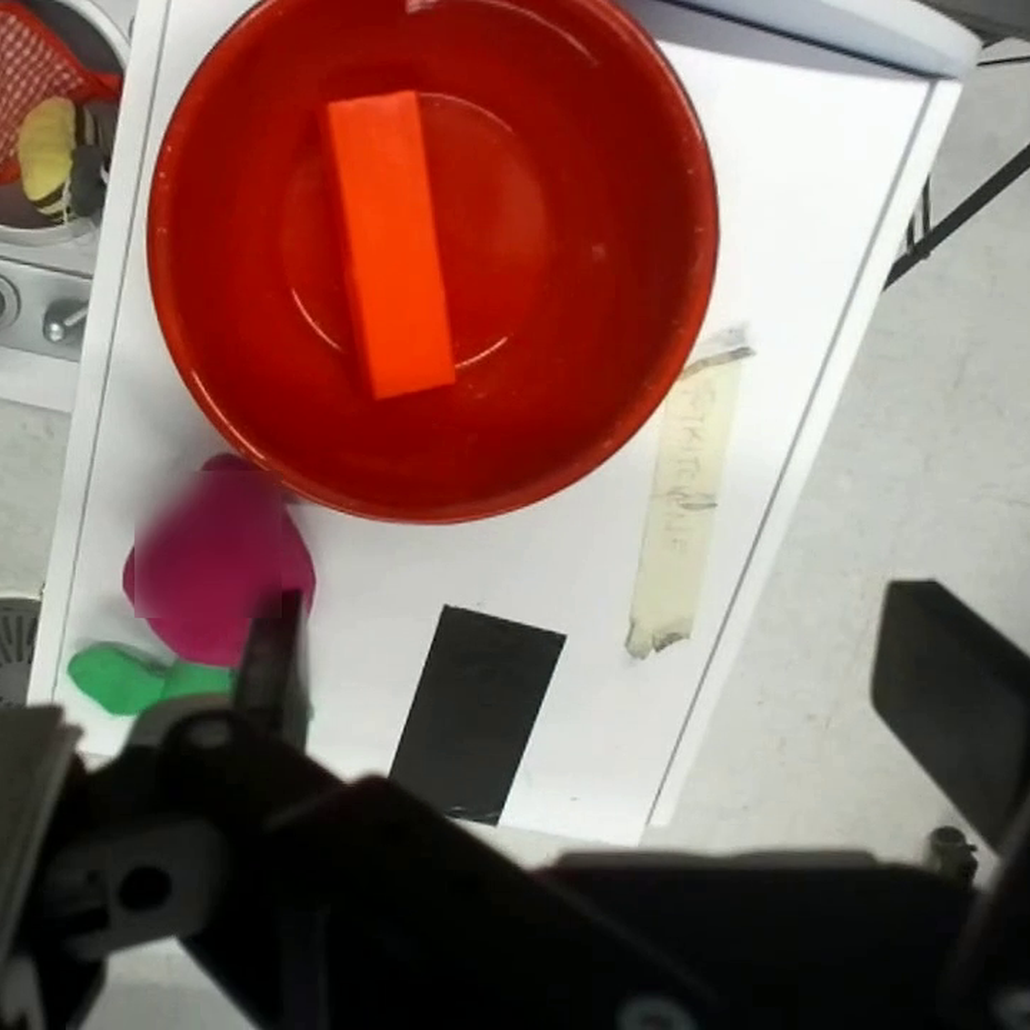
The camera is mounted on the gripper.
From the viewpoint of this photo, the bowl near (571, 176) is 32.5 cm away.
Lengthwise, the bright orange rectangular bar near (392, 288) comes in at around 8.9 cm.
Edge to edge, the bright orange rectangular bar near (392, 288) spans 2.8 cm.
